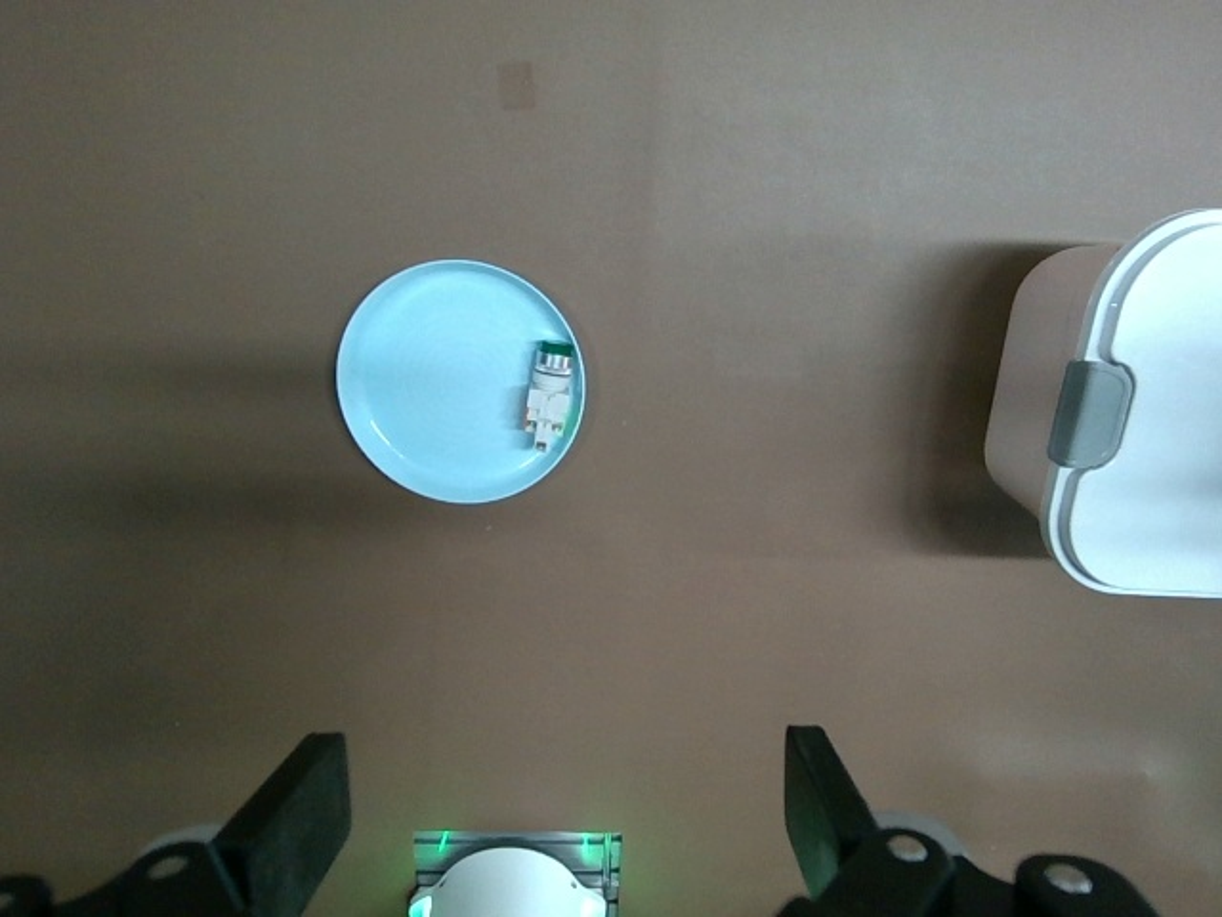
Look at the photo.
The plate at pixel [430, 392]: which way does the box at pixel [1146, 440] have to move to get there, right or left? left
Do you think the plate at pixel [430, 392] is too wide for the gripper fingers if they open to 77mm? Yes
